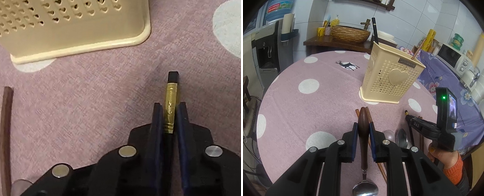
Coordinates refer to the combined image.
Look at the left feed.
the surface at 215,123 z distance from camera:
12.0cm
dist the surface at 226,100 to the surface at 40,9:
13.1cm
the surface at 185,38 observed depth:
14.8cm
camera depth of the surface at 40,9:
12.6cm
